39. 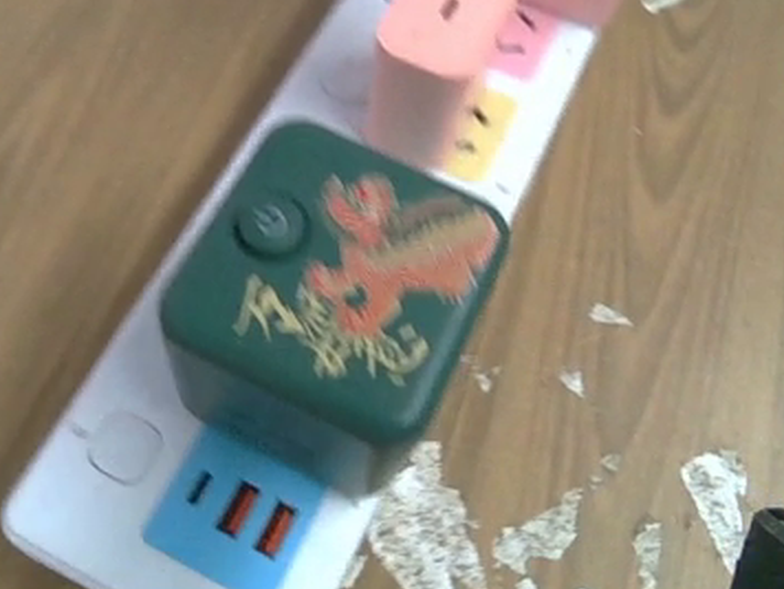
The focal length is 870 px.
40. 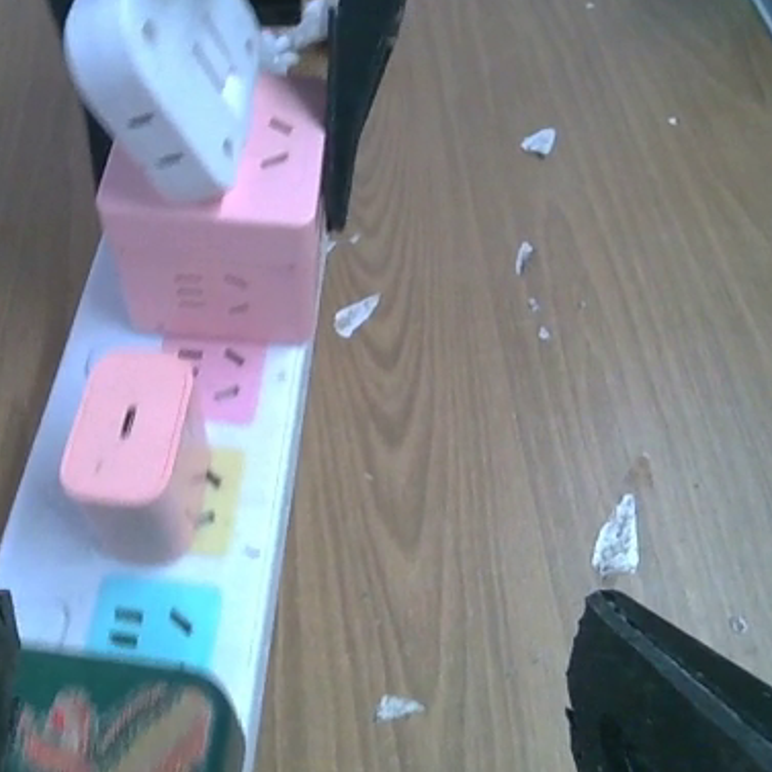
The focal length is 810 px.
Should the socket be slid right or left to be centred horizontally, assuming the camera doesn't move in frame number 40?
Right.

